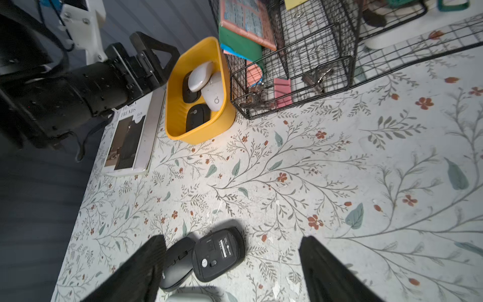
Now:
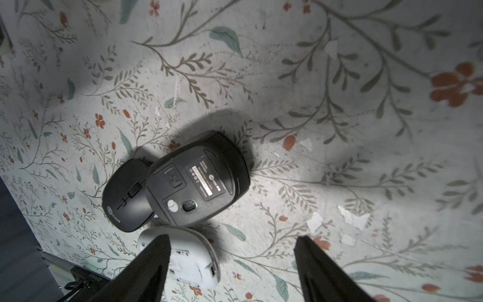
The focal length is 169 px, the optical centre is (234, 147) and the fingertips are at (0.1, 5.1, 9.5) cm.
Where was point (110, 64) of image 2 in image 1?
[193, 190]
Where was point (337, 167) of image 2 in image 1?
[283, 252]
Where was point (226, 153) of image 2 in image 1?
[236, 236]
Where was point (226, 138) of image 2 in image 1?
[238, 230]
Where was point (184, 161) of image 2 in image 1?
[217, 236]
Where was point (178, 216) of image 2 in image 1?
[206, 270]
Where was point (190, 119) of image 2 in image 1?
[222, 220]
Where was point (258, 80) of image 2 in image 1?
[253, 208]
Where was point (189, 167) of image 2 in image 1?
[218, 240]
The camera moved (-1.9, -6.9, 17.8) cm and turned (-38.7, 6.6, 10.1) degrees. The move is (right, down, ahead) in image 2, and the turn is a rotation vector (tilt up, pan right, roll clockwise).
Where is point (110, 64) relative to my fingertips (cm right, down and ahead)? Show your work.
In image 1: (193, 190)
Lens distortion: small
Without the rotation = (193, 190) rotated by (38.7, -6.6, -10.1) degrees = (167, 80)
Parallax in x = 167 − 110 = 57 px
Pixels from centre = 167 − 234 = -67 px
Depth = (focal length × move right − pixels from centre × move ahead) / parallax = (169 × (-1.9) − (-67) × 17.8) / 57 = (-321.1 − (-1192.6)) / 57 = 871.5 / 57 = 15.3 cm
Right of the camera ≈ -11.2 cm
Down from the camera ≈ -7.0 cm
Offset = (right, down, depth) − fingertips = (-11.2, -7.0, 15.3) − (0.1, 5.1, 9.5) = (-11.3, -12.1, 5.8) cm
Between the fingers? no
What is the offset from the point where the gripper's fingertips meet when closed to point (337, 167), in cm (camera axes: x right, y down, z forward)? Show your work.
In image 1: (283, 252)
Lens distortion: small
Without the rotation = (283, 252) rotated by (38.7, -6.6, -10.1) degrees = (262, 119)
Parallax in x = 262 − 337 = -75 px
Pixels from centre = 262 − 234 = 28 px
Depth = (focal length × move right − pixels from centre × move ahead) / parallax = (169 × (-1.9) − 28 × 17.8) / (-75) = (-321.1 − 498.4) / (-75) = -819.5 / (-75) = 10.9 cm
Right of the camera = (x − centre x) × depth / focal length = (337 − 234) × 10.9 / 169 = 6.6 cm
Down from the camera = (y − centre y) × depth / focal length = (167 − 147) × 10.9 / 169 = 1.3 cm
Offset = (right, down, depth) − fingertips = (6.6, 1.3, 10.9) − (0.1, 5.1, 9.5) = (6.5, -3.8, 1.4) cm
Between the fingers? no
